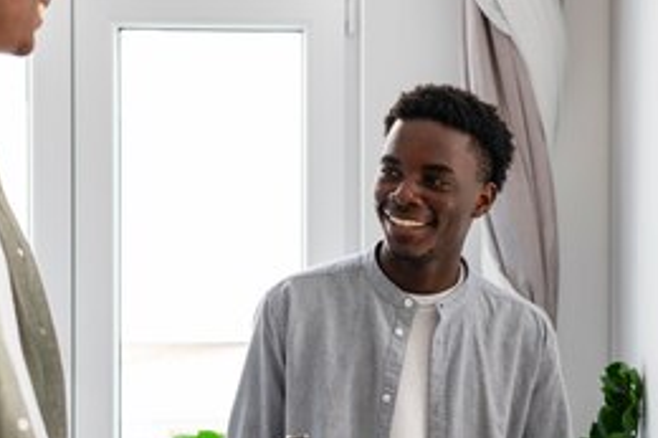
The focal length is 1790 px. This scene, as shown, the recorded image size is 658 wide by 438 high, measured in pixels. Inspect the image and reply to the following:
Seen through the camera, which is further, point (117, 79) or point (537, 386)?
point (117, 79)

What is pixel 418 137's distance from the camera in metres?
2.83

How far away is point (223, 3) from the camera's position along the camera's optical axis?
377 cm

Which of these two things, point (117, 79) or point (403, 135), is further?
point (117, 79)

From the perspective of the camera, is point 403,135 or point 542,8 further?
point 542,8

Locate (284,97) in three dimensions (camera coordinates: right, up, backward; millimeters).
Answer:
(-92, 257, -3831)

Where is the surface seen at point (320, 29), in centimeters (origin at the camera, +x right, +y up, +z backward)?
(-2, 40, -380)

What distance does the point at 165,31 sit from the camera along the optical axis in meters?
3.81

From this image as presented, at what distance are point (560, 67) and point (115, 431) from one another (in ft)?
3.91

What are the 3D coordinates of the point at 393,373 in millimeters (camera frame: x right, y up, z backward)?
(101, -243, -2809)

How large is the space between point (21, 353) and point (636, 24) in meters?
1.92

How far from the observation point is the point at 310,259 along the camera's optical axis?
149 inches

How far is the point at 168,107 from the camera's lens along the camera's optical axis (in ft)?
12.5

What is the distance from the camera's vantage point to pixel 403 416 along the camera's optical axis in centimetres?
280

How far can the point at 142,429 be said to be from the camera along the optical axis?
3821 millimetres

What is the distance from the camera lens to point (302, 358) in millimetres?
2824

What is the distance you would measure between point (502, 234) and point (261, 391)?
2.81 ft

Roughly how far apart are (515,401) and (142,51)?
1335mm

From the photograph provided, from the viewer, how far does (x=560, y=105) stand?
3.64 meters

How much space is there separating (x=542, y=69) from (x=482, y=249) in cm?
39

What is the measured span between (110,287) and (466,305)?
1.13 metres
